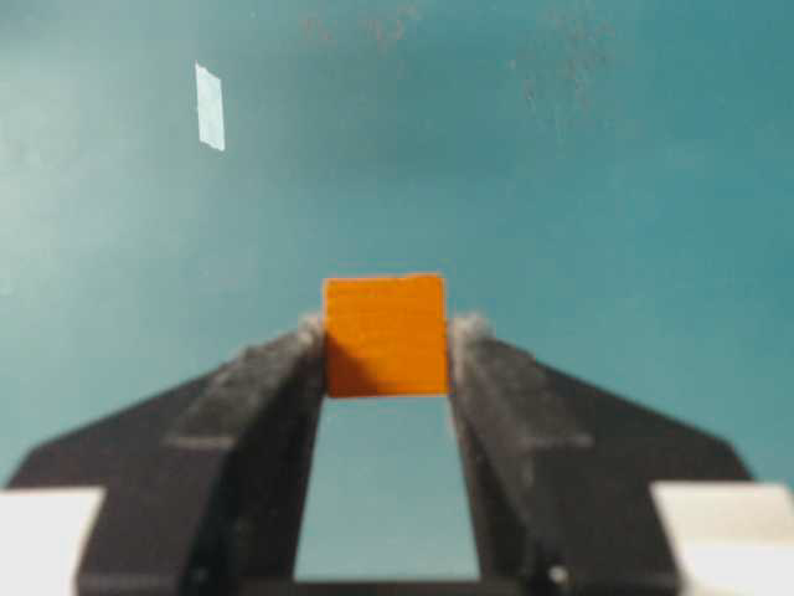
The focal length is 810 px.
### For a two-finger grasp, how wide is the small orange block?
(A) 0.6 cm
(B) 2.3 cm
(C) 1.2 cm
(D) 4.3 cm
(B)

